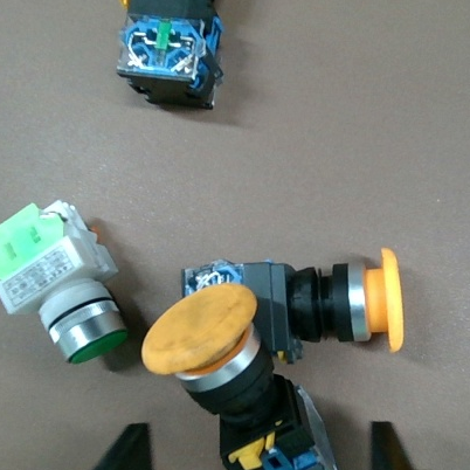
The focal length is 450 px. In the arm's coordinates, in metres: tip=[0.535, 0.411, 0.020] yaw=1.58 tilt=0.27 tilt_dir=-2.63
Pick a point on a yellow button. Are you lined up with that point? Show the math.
Yellow button: at (247, 400)
Spot straight below the gripper: (260, 437)
Offset right in the picture ≈ 0.001 m
Offset up in the picture ≈ 0.018 m
Picture right, in the arm's axes = (cos(yaw), sin(yaw)) = (cos(1.58), sin(1.58)) = (-0.009, 1.000)
Picture up, in the arm's axes = (-sin(yaw), cos(yaw)) = (-1.000, -0.009)
Move = offset right × picture right + offset up × picture up = 0.001 × (-0.009, 1.000) + 0.018 × (-1.000, -0.009) = (-0.018, 0.001) m
New position = tip + move = (0.535, 0.411) + (-0.018, 0.001) = (0.517, 0.412) m
Length of the move = √((-0.018)² + 0.001²) = 0.018 m
Lined up (within 0.02 m)? 0.018 < 0.02, so yes
